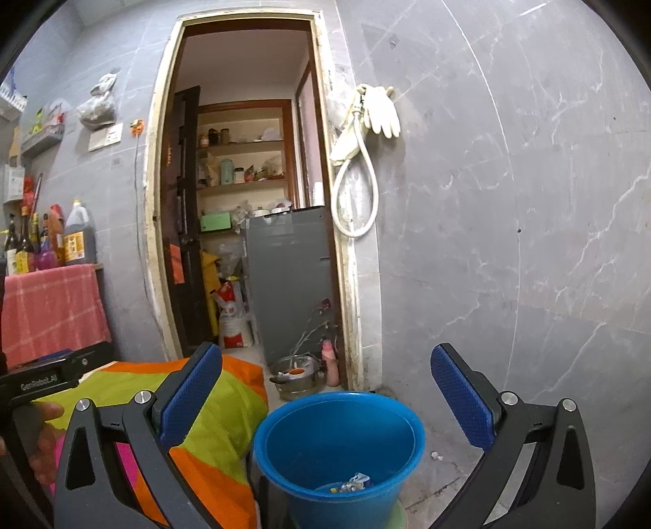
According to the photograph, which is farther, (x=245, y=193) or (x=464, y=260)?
(x=245, y=193)

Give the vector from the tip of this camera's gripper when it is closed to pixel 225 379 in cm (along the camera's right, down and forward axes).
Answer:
(-16.6, 14.5, 24.1)

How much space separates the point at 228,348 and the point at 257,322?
0.632m

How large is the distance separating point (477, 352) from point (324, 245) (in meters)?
0.945

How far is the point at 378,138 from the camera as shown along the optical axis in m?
0.805

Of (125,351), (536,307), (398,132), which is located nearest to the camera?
(536,307)

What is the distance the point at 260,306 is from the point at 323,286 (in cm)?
34.7

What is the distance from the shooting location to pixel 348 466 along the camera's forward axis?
448 mm

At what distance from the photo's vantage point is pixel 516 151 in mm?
332

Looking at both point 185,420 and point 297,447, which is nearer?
point 185,420

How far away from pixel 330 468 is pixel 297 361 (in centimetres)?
74.5

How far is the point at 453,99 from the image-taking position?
17.30 inches

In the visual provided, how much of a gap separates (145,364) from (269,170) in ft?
6.543

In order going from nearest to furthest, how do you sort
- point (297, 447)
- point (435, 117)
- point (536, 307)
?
point (536, 307)
point (297, 447)
point (435, 117)

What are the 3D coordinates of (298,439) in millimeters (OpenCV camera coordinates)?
(-49, 338, 418)

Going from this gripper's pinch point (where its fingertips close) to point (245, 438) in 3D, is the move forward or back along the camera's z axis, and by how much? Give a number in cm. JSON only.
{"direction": "forward", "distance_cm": 17.6}

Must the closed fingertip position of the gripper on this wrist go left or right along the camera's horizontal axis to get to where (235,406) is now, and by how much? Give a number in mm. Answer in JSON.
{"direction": "left", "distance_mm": 136}

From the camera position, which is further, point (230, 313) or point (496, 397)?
point (230, 313)

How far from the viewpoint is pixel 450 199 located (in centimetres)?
54.8

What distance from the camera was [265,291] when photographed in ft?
4.038

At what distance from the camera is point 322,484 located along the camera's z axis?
0.439m

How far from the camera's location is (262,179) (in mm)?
2029

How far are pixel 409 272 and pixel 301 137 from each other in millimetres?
1679

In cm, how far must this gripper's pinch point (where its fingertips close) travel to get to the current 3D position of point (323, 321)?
118.2

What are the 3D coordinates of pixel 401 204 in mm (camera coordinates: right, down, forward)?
(252, -212, 755)

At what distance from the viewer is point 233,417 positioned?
30.6 centimetres

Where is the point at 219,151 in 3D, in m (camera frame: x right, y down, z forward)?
(-0.921, -1.059, 1.908)
